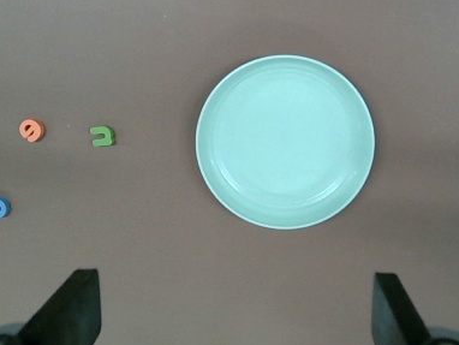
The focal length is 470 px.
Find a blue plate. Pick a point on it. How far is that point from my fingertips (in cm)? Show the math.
Where the fingertips would meet: pixel (240, 283), depth ≈ 16.4 cm
Blue plate: pixel (285, 132), depth ≈ 53.2 cm
Forward = object depth - fingertip depth = 53.2 - 16.4 = 36.8 cm
Right of the fingertips ≈ 2.7 cm
Down from the fingertips ≈ -3.8 cm
Straight-line distance = √(forward² + right² + down²) = √(36.8² + 2.7² + (-3.8)²) = 37.1 cm
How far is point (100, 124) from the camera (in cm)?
54.7
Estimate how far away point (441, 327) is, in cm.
57.2
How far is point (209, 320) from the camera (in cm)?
58.8
